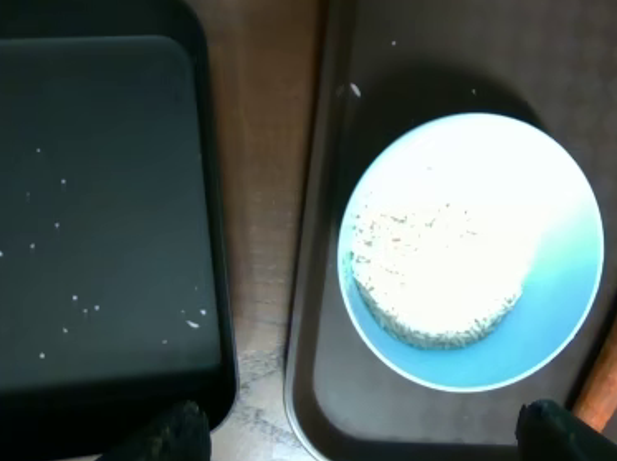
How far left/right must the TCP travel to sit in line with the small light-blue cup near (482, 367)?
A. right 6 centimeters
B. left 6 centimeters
A
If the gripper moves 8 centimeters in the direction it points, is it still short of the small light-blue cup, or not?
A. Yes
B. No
A
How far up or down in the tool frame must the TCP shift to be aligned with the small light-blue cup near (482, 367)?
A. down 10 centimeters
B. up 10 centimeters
A
